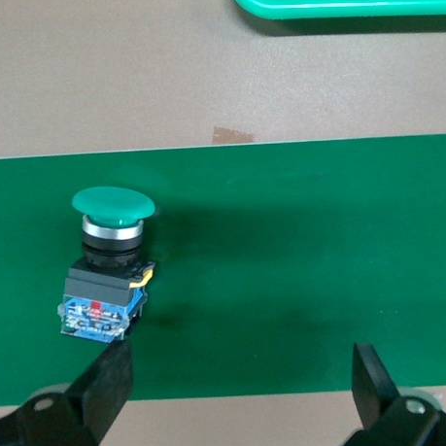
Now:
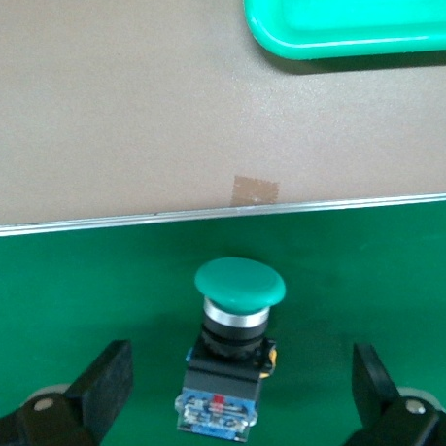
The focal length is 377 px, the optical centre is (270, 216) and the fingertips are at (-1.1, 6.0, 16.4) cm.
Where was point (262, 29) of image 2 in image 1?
out of view
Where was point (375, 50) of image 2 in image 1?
[340, 13]
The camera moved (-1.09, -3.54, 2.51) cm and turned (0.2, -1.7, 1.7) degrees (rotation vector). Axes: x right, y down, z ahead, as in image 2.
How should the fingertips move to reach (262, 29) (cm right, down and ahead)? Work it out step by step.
Same point in image 1: out of view, so can't triangulate
Estimated depth ~ 20.5 cm
Right of the camera = (x - centre x) * depth / focal length = (262 - 270) * 20.5 / 377 = -0.4 cm
Down from the camera = (y - centre y) * depth / focal length = (29 - 216) * 20.5 / 377 = -10.2 cm
Offset = (right, down, depth) - fingertips = (-0.4, -10.2, 20.5) - (-1.1, 6.0, 16.4) = (0.7, -16.2, 4.1) cm
Is that point where the fingertips would close? no
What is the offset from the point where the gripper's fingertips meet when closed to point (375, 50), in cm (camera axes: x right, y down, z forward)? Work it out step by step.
Same point in image 1: (340, 13)
Lens distortion: small
Without the rotation = (340, 13) rotated by (-0.2, 1.7, -1.7) degrees = (345, 11)
Parallax in y = 11 - 50 = -39 px
Pixels from centre = 11 - 216 = -205 px
Depth = (focal length * move down - pixels from centre * move ahead) / parallax = (377 * (-3.54) - (-205) * 2.51) / (-39) = (-1334.58 - (-514.55)) / (-39) = -820.03 / (-39) = 21.0 cm
Right of the camera = (x - centre x) * depth / focal length = (375 - 270) * 21.0 / 377 = 5.8 cm
Down from the camera = (y - centre y) * depth / focal length = (50 - 216) * 21.0 / 377 = -9.2 cm
Offset = (right, down, depth) - fingertips = (5.8, -9.2, 21.0) - (-1.1, 6.0, 16.4) = (6.9, -15.2, 4.6) cm
Is that point where the fingertips would close? no
